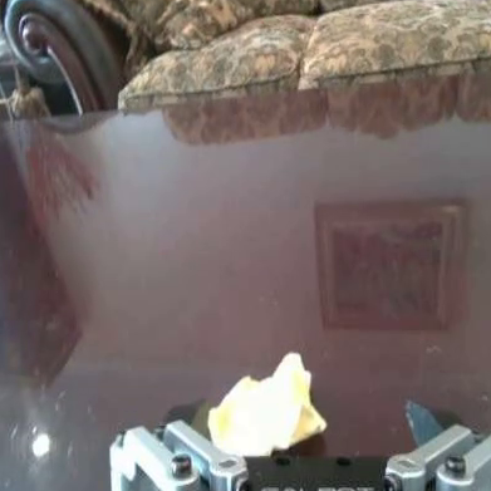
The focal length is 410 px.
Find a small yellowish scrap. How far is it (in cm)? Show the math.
Pixel: (269, 408)
Opposite edges: (246, 377), (282, 448)
Apparent size = √((282 - 246)² + (448 - 377)²) = 80 px
Actual size ≈ 4.3 cm
Distance from the camera = focal length × actual size / apparent size = 410 × 4.3 / 80 = 22.0 cm
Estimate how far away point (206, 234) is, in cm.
41.2
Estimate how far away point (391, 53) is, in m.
1.007
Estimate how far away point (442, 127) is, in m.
0.517
